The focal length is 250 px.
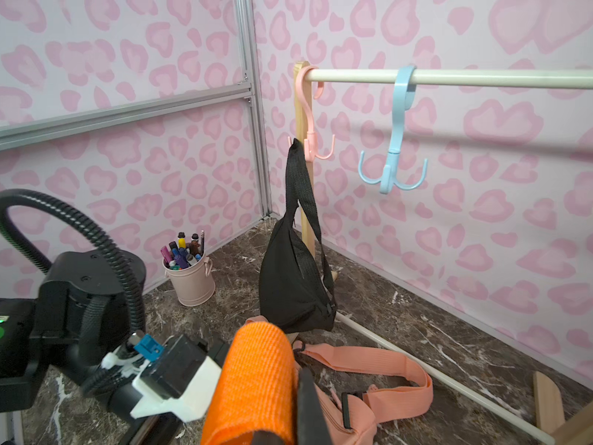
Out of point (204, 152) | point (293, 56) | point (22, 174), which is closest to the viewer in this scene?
point (22, 174)

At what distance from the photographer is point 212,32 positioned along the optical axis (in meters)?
0.615

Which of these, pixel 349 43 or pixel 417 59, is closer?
pixel 417 59

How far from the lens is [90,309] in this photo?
0.614ft

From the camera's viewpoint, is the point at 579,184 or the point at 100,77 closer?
the point at 579,184

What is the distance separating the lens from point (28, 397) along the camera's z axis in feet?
0.620

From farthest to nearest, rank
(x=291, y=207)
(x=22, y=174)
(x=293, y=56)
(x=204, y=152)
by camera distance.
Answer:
1. (x=204, y=152)
2. (x=293, y=56)
3. (x=22, y=174)
4. (x=291, y=207)

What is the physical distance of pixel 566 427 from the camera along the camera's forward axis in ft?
1.168

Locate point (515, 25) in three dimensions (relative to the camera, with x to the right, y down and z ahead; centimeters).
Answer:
(31.2, -26.2, 36.7)

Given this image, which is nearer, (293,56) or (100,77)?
(100,77)

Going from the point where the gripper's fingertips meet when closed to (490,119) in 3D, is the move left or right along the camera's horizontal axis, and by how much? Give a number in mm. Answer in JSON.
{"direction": "right", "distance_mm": 319}

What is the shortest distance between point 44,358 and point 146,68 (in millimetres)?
558

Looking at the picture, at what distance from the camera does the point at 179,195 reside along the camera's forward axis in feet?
2.291

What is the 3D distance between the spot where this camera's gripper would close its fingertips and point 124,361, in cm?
19.8

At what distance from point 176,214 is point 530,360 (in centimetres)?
86.5

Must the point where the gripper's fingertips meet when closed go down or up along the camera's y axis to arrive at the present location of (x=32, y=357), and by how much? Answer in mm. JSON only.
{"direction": "down", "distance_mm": 50}

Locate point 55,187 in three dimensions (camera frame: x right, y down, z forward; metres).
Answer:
(-0.500, -0.068, 0.496)

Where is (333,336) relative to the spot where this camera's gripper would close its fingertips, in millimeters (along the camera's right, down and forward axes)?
(76, 175, 438)

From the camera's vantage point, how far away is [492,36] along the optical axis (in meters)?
0.388

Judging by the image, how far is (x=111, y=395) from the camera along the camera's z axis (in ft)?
0.687

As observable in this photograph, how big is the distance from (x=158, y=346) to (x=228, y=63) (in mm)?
690

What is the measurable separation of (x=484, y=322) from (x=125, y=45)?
0.944m

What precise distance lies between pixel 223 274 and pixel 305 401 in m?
0.647

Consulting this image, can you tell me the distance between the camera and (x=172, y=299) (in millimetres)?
617

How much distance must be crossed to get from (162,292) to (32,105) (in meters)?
0.438

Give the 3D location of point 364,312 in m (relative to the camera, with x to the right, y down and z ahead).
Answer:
(0.155, 0.192, 0.576)

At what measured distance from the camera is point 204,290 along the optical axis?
0.589 metres
